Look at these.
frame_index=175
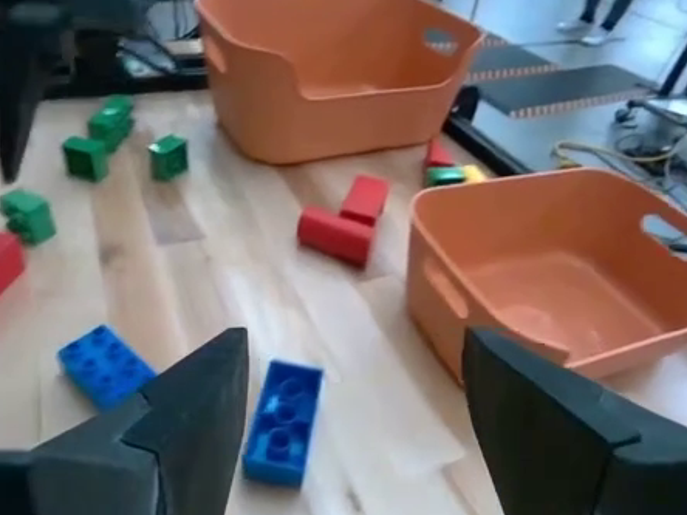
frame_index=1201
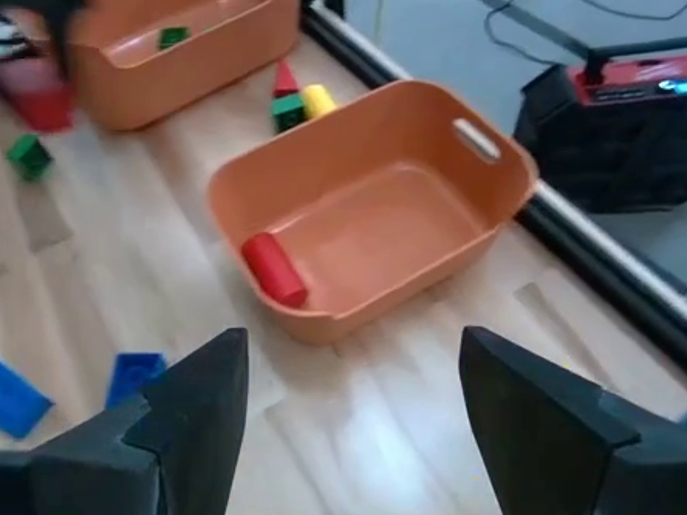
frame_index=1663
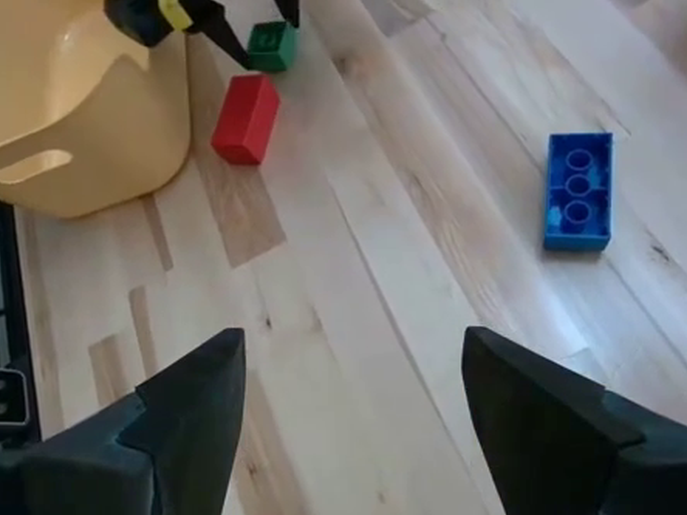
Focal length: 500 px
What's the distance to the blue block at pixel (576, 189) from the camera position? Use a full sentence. Along the camera's viewing axis, the blue block at pixel (576, 189) is 0.295 m out.
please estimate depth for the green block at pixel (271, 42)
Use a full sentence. Measured from the camera, the green block at pixel (271, 42) is 0.391 m away.
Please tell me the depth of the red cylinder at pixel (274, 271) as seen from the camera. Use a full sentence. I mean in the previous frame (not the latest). The photo places the red cylinder at pixel (274, 271) at a depth of 0.367 m.
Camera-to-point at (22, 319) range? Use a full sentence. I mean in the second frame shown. Measured from the camera, the point at (22, 319) is 0.386 m away.
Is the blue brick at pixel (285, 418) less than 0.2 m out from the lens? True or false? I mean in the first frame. False.
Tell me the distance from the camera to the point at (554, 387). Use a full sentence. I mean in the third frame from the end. From the lens, the point at (554, 387) is about 0.078 m away.
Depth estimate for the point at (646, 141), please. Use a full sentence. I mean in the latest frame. The range from the camera to the point at (646, 141) is 0.309 m.
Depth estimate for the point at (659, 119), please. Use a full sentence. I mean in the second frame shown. In camera coordinates, the point at (659, 119) has a depth of 1.198 m.
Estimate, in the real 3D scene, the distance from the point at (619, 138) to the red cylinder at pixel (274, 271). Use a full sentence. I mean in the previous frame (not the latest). distance from the point at (619, 138) to the red cylinder at pixel (274, 271) is roughly 1.152 m
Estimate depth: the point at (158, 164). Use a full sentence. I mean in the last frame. The estimated depth of the point at (158, 164) from the camera is 0.373 m.
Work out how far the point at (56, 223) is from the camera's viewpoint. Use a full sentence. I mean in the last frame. Looking through the camera, the point at (56, 223) is about 0.426 m away.
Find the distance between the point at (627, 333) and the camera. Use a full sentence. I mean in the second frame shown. Judging by eye, the point at (627, 333) is 0.362 m from the camera.
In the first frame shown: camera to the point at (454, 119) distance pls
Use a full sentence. Relative to the camera, the point at (454, 119) sits at a depth of 0.613 m.
